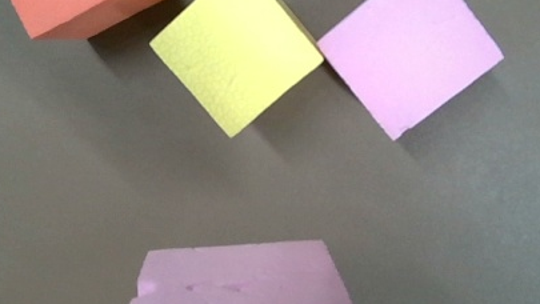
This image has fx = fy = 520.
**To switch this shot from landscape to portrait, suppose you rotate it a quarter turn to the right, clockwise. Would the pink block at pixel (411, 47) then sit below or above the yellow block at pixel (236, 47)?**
below

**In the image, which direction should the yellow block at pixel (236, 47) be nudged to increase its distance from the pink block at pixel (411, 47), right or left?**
left

